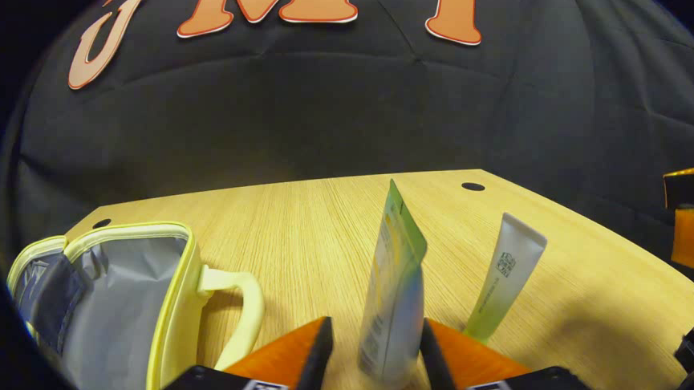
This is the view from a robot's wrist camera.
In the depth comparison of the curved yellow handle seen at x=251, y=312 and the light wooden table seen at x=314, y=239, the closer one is the curved yellow handle.
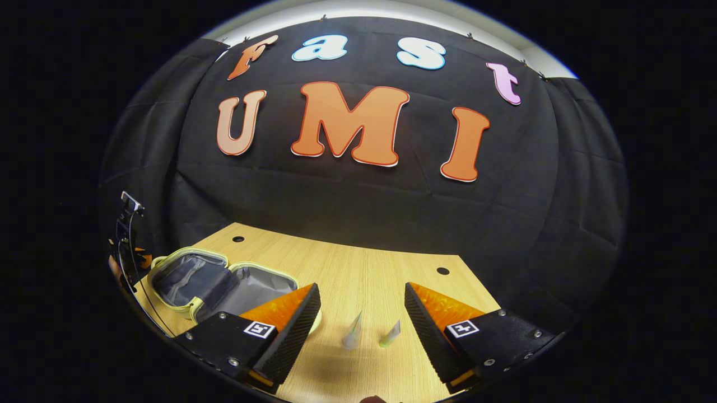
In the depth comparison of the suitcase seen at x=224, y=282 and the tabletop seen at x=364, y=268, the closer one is the suitcase.
